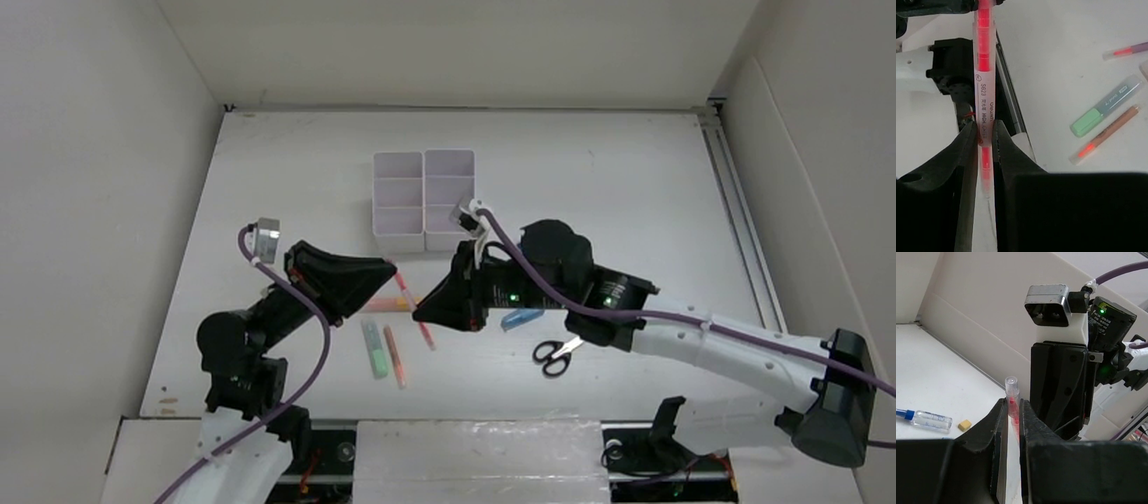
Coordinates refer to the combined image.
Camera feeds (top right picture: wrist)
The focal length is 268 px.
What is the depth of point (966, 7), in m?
0.106
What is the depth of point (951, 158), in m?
0.091
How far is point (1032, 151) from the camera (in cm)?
42.5
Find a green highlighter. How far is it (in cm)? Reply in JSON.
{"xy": [1107, 106], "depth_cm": 37.8}
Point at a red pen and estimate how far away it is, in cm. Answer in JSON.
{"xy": [983, 73], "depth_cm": 12.5}
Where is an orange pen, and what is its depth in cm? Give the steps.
Pixel: (1107, 134)
Edge pixels: (1072, 162), (1137, 107)
Size in the image = sqrt((1137 - 1072)^2 + (162 - 107)^2) = 85 px
Real size: about 11.8 cm
Depth = focal length * real size / size in the image = 268 * 11.8 / 85 = 37.2 cm
